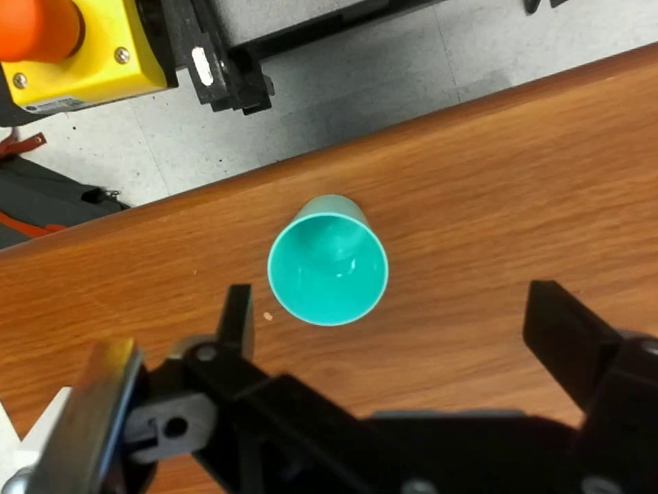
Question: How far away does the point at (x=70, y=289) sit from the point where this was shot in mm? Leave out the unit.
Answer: 299

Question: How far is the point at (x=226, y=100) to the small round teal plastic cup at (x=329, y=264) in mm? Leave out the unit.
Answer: 107

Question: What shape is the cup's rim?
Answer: Round

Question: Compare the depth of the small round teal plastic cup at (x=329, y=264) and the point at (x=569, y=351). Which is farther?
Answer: small round teal plastic cup at (x=329, y=264)

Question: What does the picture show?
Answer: A robot gripper is positioned over a wooden surface with a cup on it, with a grey floor and some equipment beyond the edge.

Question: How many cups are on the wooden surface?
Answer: One

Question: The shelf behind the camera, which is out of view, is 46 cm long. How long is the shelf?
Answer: The shelf is 46 cm long.

